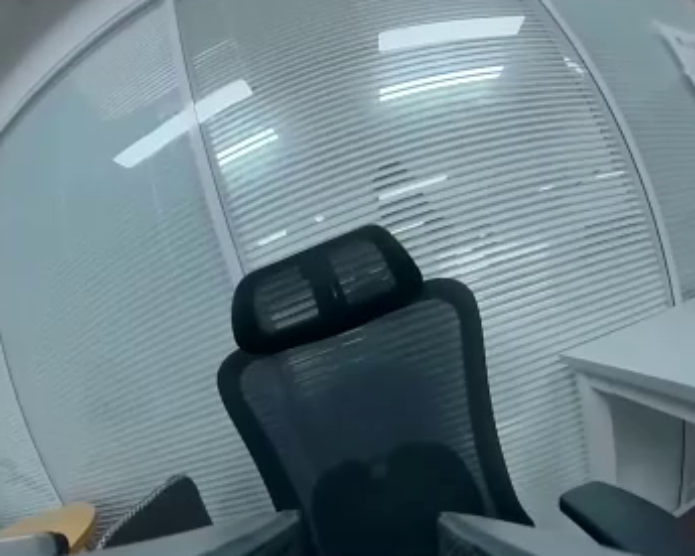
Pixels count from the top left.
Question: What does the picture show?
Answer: A black mesh office chair stands in front of a glass partition with horizontal blinds, with a white desk to the right.

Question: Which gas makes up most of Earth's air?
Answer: Nitrogen

Question: Which of the two, the point at (591,353) or the point at (202,218), is further from the camera?
Answer: The point at (202,218)

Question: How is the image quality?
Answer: Slightly soft, with a cool tint

Question: From the camera's point of view, is the point at (617,238) or the chair at (361,428) farther away?
Answer: The point at (617,238)

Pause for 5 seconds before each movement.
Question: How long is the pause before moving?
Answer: 5 seconds

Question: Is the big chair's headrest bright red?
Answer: No, the headrest is black.

